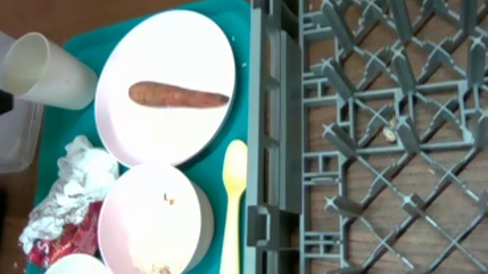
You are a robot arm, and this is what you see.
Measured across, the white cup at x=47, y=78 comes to 6.6 cm.
